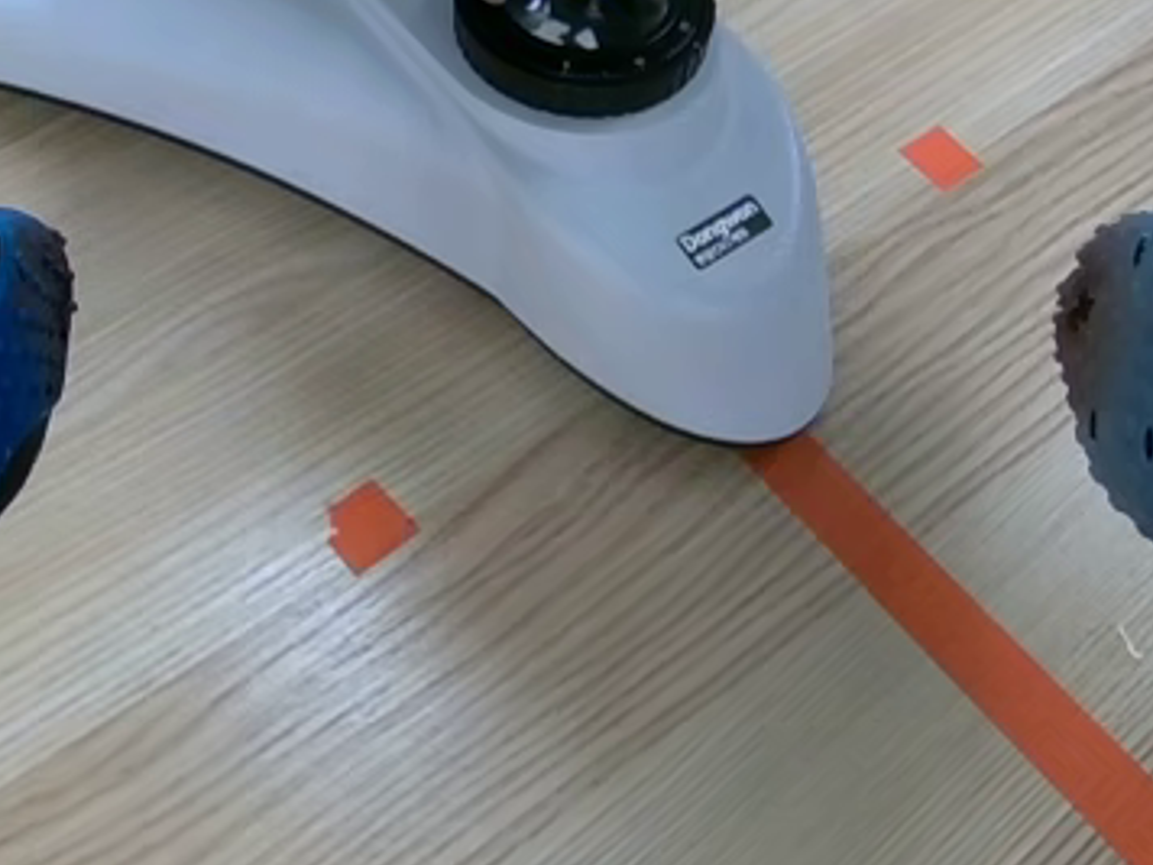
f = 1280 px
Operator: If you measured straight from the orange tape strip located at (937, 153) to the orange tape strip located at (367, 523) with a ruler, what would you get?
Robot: About 216 mm, straight-line.
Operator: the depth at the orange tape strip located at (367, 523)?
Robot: Depth: 323 mm.
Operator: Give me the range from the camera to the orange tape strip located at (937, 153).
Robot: I'd estimate 401 mm.
